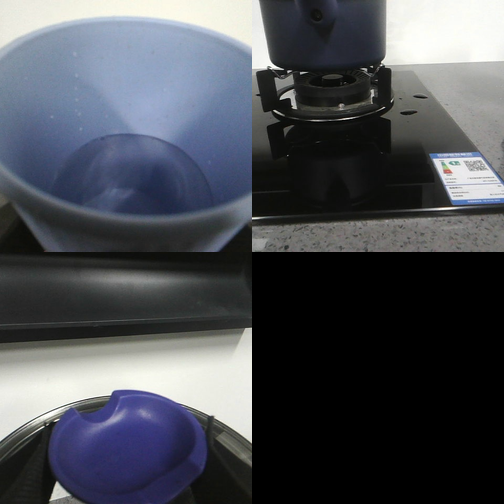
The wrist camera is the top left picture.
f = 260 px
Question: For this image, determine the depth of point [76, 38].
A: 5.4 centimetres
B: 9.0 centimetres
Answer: B

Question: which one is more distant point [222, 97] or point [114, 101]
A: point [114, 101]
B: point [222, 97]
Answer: A

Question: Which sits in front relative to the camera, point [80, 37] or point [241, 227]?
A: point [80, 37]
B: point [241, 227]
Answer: B

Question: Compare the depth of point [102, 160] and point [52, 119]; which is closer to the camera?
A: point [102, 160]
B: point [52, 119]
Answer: B

